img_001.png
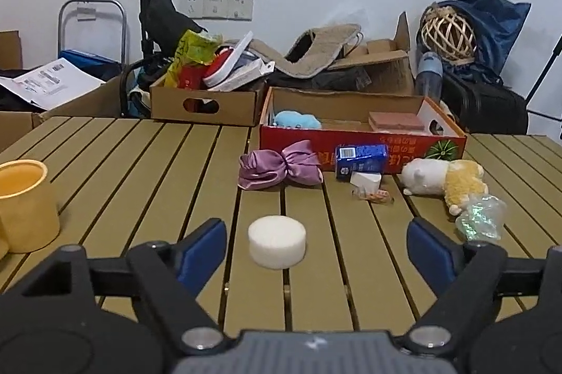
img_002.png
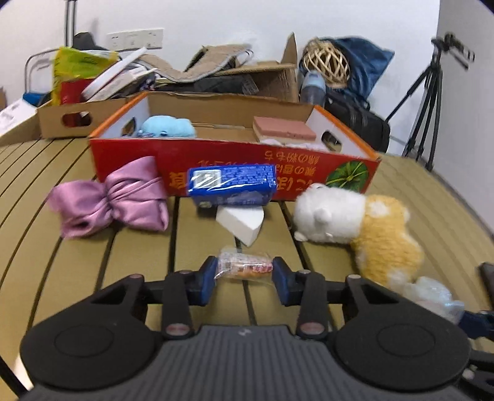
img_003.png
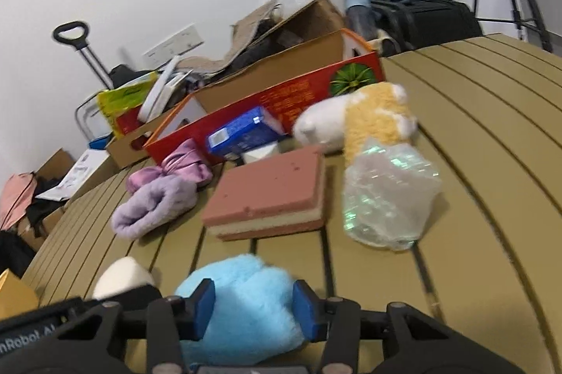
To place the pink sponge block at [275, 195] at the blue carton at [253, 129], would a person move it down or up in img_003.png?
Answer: up
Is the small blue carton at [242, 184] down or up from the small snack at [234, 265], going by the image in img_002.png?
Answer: up
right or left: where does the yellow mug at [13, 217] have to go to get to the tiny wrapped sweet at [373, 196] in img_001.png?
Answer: right
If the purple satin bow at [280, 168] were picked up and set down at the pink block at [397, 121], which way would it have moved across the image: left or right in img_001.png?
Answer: right
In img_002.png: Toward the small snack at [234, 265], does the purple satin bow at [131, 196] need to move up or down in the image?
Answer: down
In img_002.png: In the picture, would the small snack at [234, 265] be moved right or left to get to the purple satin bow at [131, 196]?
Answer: left
